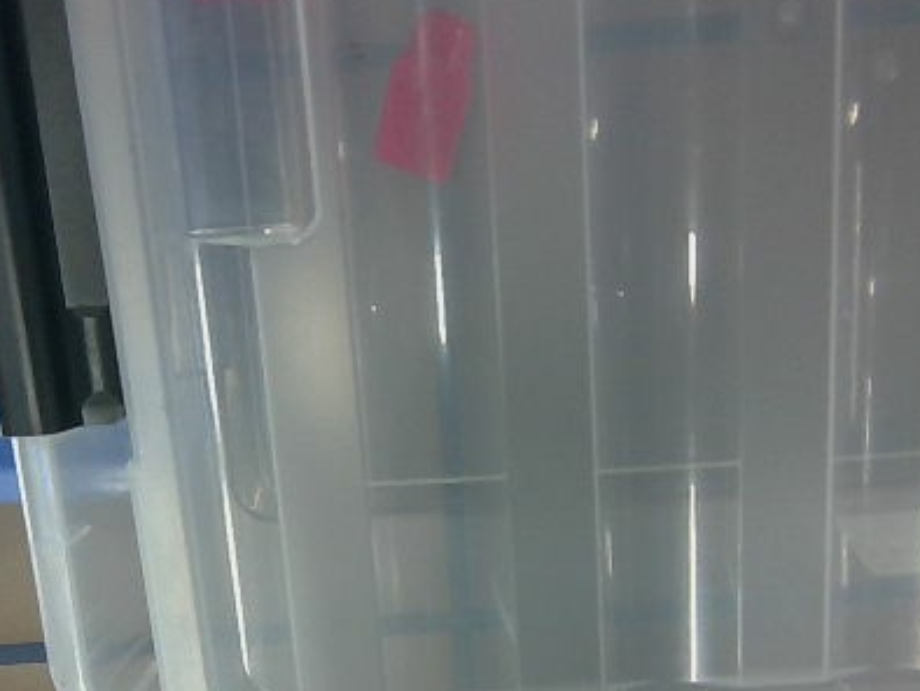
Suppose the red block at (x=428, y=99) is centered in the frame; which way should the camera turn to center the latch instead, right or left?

left

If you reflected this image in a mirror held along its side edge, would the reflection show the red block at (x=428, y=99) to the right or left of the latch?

left

